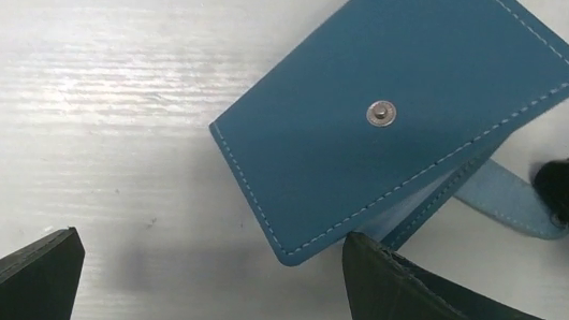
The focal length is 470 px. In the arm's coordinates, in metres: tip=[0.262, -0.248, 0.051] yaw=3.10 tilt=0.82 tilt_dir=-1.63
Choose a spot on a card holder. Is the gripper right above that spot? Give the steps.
Card holder: pixel (359, 134)
Spot straight below the gripper: (214, 221)
Error right in the picture ≈ 0.047 m
Error up in the picture ≈ 0.034 m
Picture right, in the arm's axes = (cos(yaw), sin(yaw)) = (cos(3.10), sin(3.10)) = (-0.999, 0.042)
Picture up, in the arm's axes = (-sin(yaw), cos(yaw)) = (-0.042, -0.999)
Move = error right × picture right + error up × picture up = 0.047 × (-0.999, 0.042) + 0.034 × (-0.042, -0.999) = (-0.048, -0.032) m
Target = tip + move = (0.262, -0.248) + (-0.048, -0.032) = (0.214, -0.280) m
Distance to move = √((-0.048)² + (-0.032)²) = 0.058 m
Lined up (within 0.02 m)? 0.058 ≥ 0.02, so no
